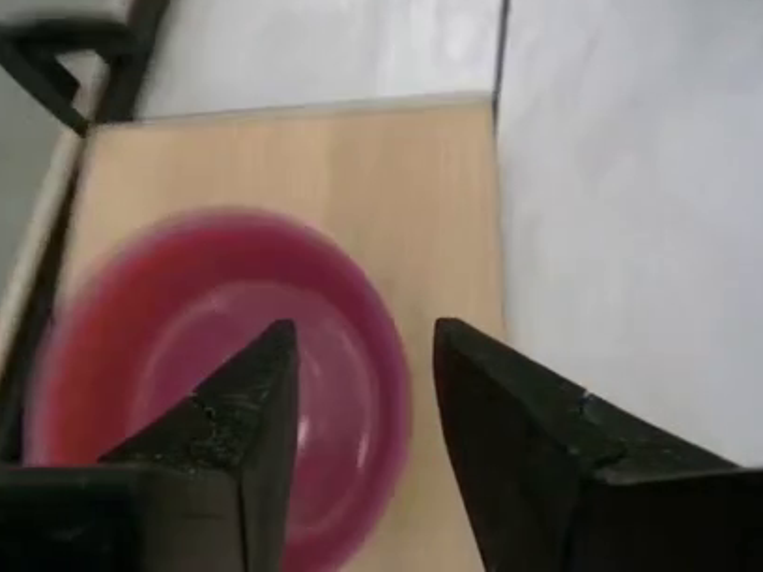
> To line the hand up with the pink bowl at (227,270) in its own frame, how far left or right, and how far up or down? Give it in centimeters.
4 left, 3 down
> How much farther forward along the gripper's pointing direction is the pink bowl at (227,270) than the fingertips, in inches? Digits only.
4
